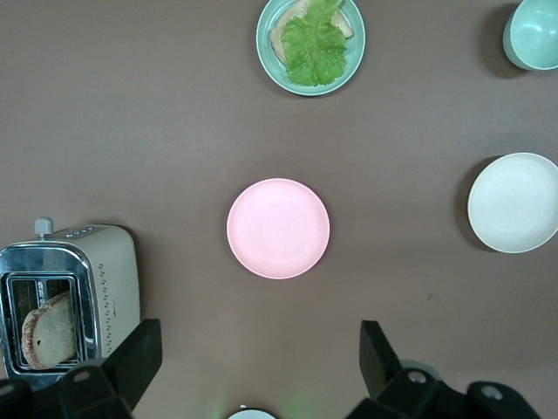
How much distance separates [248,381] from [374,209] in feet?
1.49

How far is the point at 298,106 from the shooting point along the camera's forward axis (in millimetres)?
648

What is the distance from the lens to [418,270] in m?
0.69

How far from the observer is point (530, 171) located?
2.142 ft

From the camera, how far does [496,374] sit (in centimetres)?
72.8

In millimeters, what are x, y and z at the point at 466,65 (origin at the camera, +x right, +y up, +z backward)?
(352, 281, -640)

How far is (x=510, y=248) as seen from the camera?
66.2cm

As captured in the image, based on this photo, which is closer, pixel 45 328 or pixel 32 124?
pixel 45 328

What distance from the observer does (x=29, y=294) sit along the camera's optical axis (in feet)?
1.73

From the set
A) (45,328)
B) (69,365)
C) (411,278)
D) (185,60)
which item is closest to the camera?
(45,328)

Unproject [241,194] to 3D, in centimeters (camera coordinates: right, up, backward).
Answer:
(-8.0, 3.8, -66.9)

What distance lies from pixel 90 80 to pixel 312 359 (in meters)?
0.71

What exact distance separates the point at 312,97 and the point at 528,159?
0.43 metres

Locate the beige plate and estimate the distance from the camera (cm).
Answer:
(514, 203), 66.2 cm

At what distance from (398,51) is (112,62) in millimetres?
541

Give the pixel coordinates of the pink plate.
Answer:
(277, 227)

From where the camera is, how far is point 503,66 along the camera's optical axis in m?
0.64

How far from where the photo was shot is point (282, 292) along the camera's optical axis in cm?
70.0

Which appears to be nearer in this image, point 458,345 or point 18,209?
point 18,209
